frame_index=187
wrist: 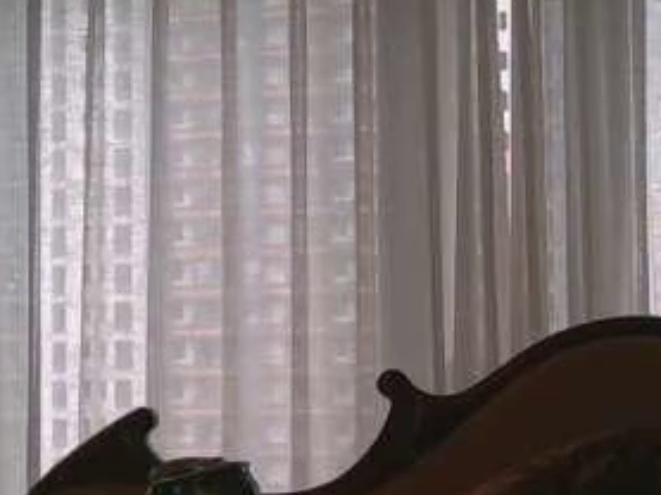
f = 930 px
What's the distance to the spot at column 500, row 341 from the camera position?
2.48 m

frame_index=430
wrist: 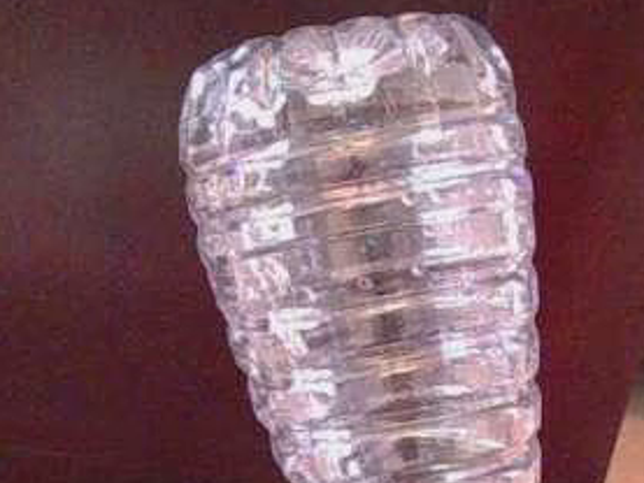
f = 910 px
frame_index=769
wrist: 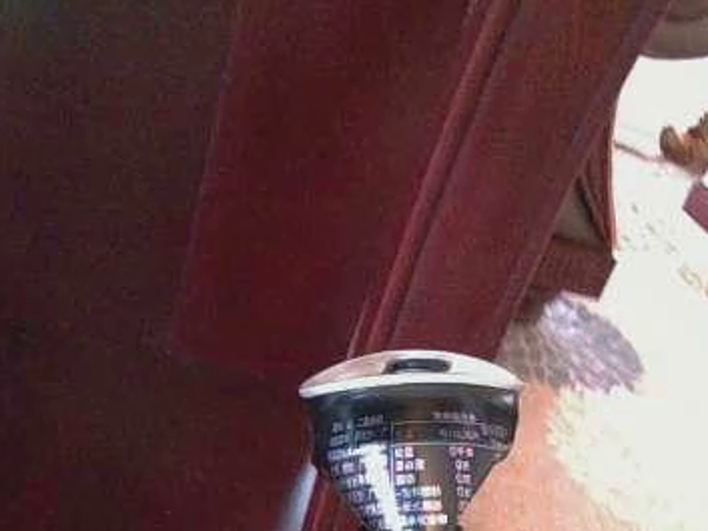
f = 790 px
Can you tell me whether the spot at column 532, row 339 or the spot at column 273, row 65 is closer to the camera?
The spot at column 273, row 65

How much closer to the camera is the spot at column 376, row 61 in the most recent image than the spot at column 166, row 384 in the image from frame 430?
0.13 m

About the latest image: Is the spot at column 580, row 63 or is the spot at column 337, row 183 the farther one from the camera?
The spot at column 337, row 183

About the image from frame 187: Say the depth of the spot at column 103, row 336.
2.65 m

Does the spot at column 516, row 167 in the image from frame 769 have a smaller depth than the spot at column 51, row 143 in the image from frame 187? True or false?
True

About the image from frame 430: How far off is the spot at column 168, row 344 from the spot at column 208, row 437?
0.10 m

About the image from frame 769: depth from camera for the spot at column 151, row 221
0.74 m

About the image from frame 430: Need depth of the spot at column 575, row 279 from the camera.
0.75 m

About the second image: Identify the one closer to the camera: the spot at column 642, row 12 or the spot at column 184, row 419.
The spot at column 642, row 12

